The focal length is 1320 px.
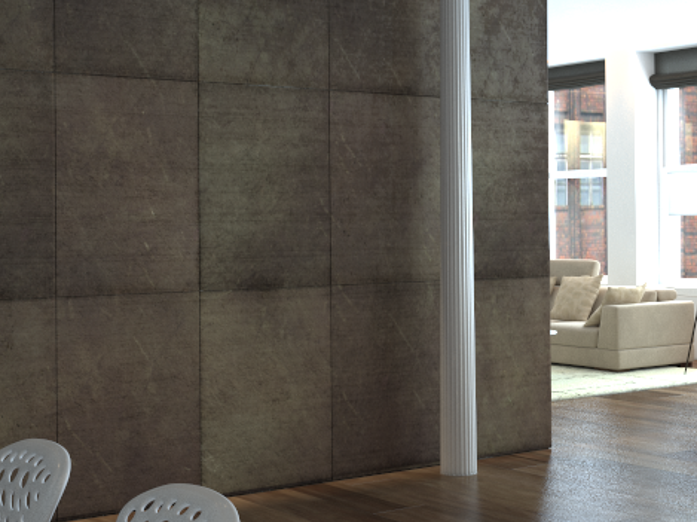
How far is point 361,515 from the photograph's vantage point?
602 centimetres

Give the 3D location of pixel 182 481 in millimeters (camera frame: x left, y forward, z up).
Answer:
(784, 6321, -1038)

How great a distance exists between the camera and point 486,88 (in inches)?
289

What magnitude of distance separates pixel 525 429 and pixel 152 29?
123 inches

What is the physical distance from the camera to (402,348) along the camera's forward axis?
7045mm

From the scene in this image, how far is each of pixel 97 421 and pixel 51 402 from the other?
24 cm

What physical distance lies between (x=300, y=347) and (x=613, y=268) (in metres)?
7.16

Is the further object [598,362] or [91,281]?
[598,362]

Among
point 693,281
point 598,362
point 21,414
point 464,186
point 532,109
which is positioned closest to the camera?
point 21,414

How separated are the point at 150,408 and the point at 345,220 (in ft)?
4.61

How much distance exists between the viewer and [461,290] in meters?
6.88

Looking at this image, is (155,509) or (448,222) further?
(448,222)

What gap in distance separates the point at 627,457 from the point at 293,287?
219cm

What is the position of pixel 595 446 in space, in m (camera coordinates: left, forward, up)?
(-1.44, 7.71, -1.09)

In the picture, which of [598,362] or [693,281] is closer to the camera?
[598,362]

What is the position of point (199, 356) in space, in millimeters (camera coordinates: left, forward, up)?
(709, 6363, -453)

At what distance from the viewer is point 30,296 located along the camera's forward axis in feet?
19.3

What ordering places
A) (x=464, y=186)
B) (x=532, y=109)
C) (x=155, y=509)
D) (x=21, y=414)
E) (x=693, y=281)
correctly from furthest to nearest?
1. (x=693, y=281)
2. (x=532, y=109)
3. (x=464, y=186)
4. (x=21, y=414)
5. (x=155, y=509)

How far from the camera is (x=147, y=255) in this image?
6.19 meters

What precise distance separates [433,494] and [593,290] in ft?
19.9

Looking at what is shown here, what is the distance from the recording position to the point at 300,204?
6666 mm

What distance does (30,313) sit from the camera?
5.88 metres

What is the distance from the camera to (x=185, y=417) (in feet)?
20.7
